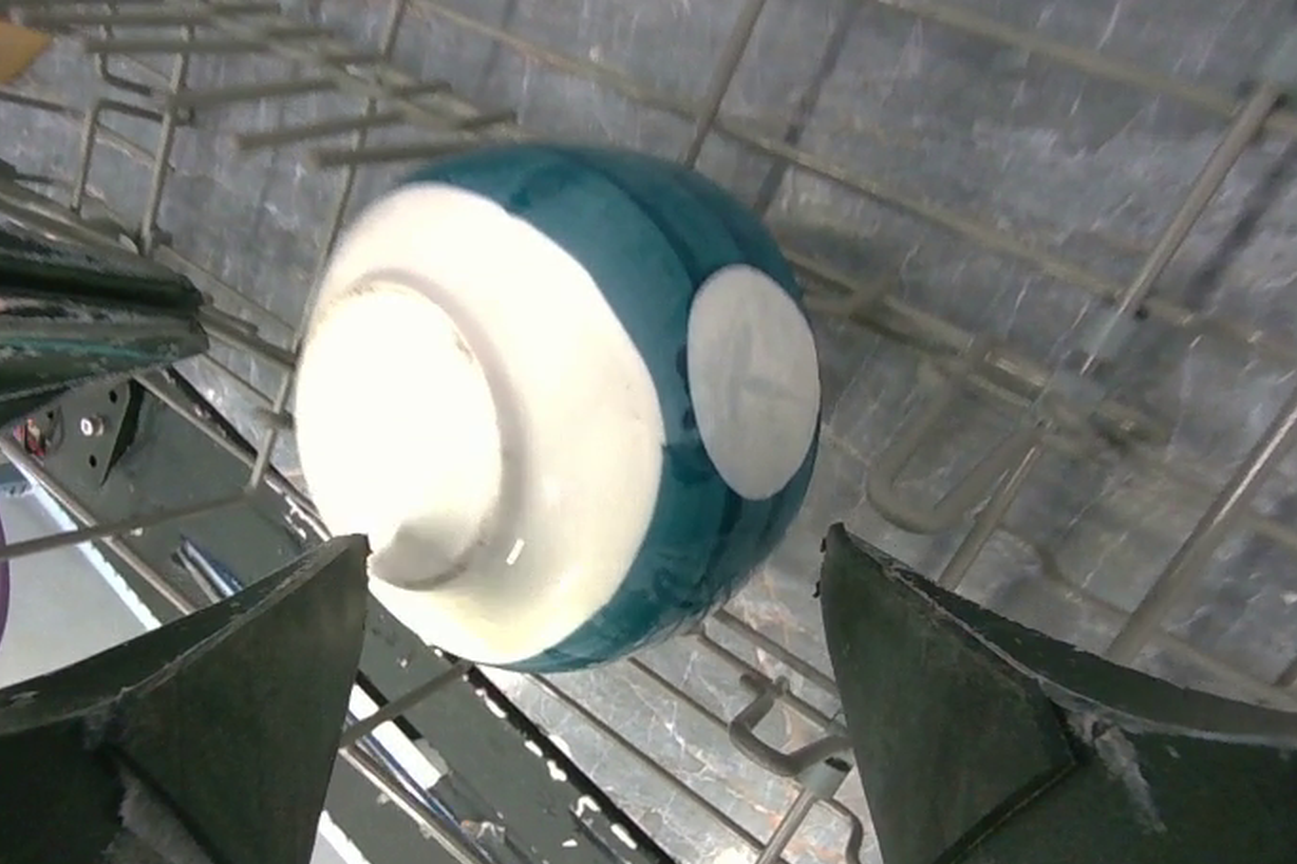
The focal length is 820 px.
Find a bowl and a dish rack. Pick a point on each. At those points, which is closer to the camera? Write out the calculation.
Bowl: at (557, 388), depth ≈ 13.2 cm
Dish rack: at (1077, 194), depth ≈ 20.4 cm
Comparison: 13.2 < 20.4
Closer to the camera: bowl
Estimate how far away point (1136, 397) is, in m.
0.20
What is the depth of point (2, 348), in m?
0.15
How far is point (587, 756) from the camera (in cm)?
30.4
